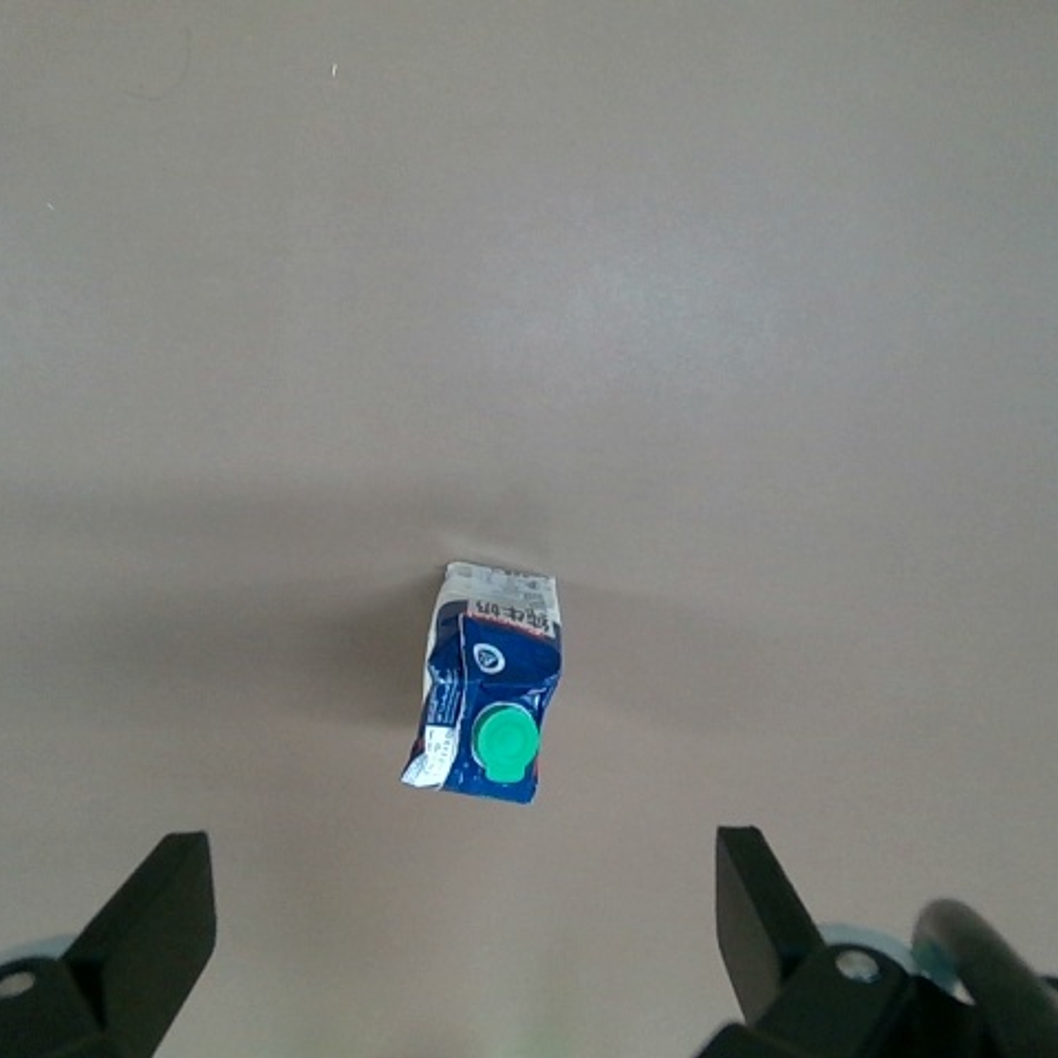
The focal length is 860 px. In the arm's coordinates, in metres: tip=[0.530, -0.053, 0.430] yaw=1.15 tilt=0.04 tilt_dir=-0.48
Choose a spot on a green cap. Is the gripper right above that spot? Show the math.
Green cap: at (503, 737)
Going straight down, the gripper lands at: (500, 521)
Offset right in the picture: about 0.003 m
Offset up in the picture: about -0.075 m
Picture right, in the arm's axes = (cos(yaw), sin(yaw)) = (cos(1.15), sin(1.15)) = (0.408, 0.913)
Picture up, in the arm's axes = (-sin(yaw), cos(yaw)) = (-0.913, 0.408)
Move = offset right * picture right + offset up * picture up = 0.003 * (0.408, 0.913) + (-0.075) * (-0.913, 0.408) = (0.070, -0.028) m
New position = tip + move = (0.530, -0.053) + (0.070, -0.028) = (0.600, -0.081) m
Length of the move = sqrt(0.070^2 + (-0.028)^2) = 0.075 m
Lined up (within 0.02 m)? 0.075 >= 0.02, so no
